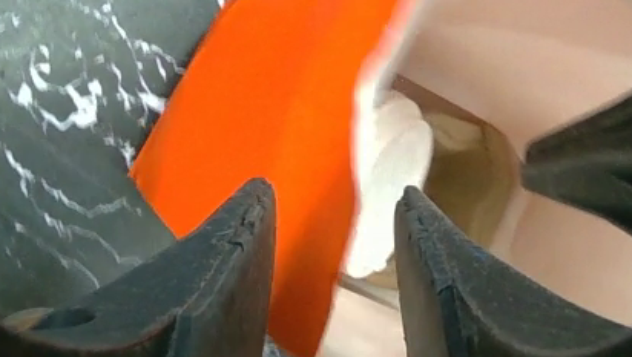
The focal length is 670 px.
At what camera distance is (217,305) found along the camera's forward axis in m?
0.084

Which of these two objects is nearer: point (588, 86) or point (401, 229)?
point (401, 229)

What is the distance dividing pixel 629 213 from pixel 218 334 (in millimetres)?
143

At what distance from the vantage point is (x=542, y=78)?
0.285 meters

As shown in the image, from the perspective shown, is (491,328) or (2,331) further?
(491,328)

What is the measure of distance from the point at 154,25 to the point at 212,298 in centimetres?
30.0

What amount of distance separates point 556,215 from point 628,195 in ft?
0.681

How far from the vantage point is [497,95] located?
1.051 ft

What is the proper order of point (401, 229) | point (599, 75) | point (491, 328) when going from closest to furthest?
point (491, 328), point (401, 229), point (599, 75)

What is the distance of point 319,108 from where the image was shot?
6.68 inches

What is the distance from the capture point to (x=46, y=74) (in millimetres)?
339

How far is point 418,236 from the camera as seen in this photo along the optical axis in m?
0.108

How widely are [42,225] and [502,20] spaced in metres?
0.248

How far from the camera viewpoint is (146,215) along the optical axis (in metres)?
0.368

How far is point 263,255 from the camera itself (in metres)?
0.125

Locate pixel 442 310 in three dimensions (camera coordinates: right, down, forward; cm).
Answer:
(1.6, 1.6, 8.3)

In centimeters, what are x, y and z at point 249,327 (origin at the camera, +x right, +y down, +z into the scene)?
(-1.1, 2.4, 11.1)
